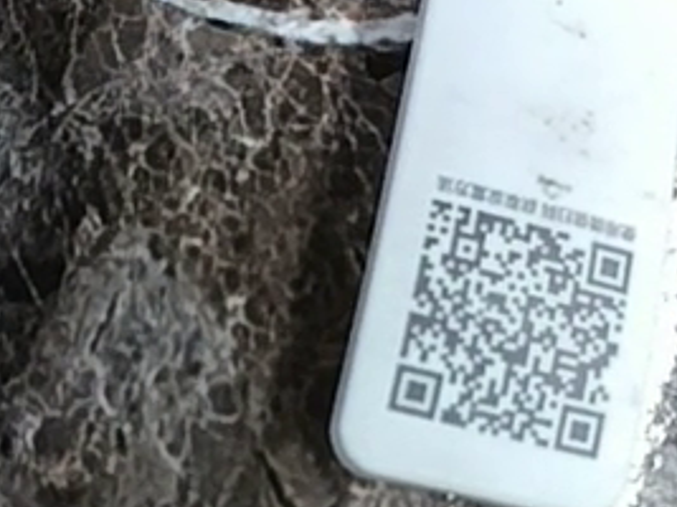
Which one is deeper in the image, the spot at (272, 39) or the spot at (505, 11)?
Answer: the spot at (272, 39)
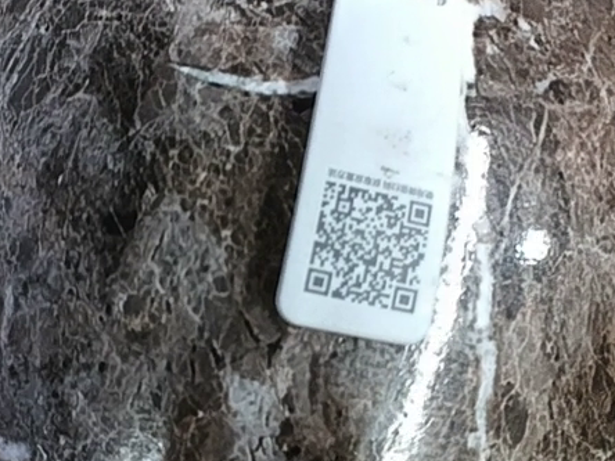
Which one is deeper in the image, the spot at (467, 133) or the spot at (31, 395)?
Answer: the spot at (467, 133)
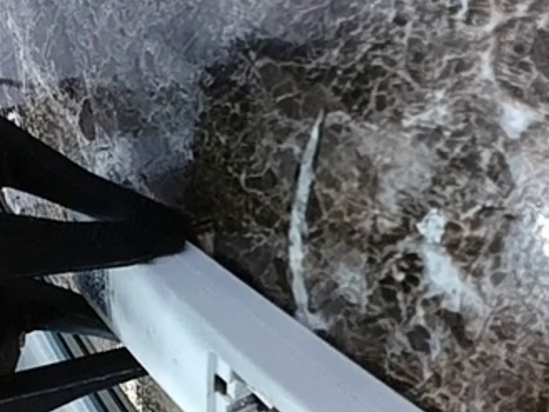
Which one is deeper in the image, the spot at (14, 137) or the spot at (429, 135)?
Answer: the spot at (14, 137)
